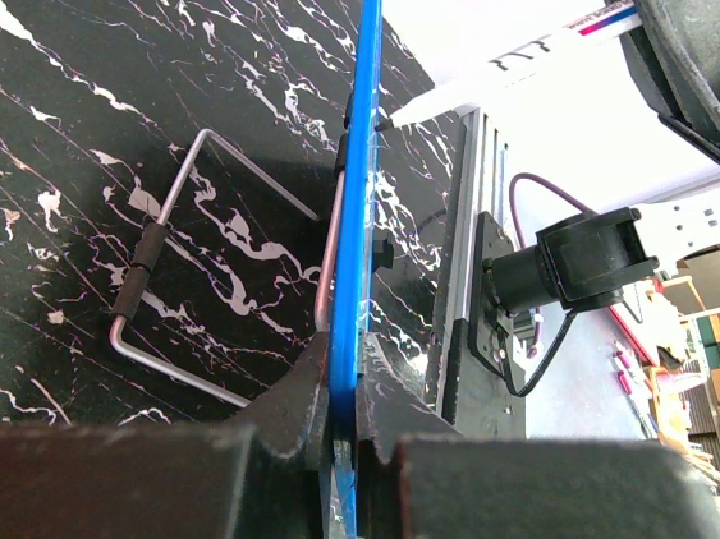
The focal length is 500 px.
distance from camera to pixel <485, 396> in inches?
18.2 inches
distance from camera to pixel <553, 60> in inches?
6.4 inches
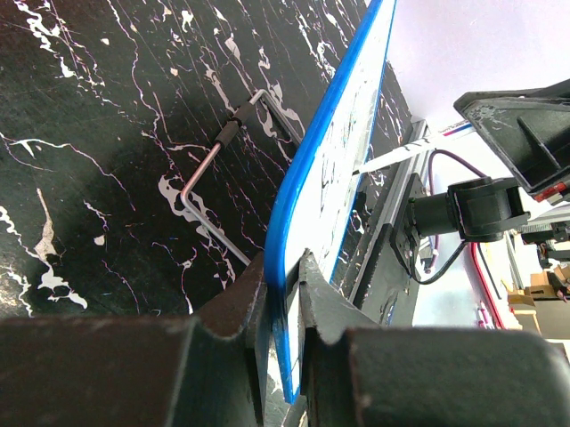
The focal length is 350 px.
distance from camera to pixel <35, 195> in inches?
6.7 inches
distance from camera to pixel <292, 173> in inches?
4.0 inches
